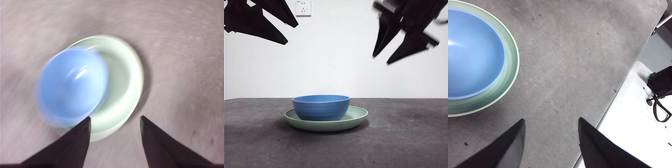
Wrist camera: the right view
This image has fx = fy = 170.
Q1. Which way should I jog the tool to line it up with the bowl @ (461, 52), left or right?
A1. left

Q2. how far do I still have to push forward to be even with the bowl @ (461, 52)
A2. 17.6 cm

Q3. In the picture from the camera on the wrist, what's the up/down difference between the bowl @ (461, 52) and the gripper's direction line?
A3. 1.6 cm up

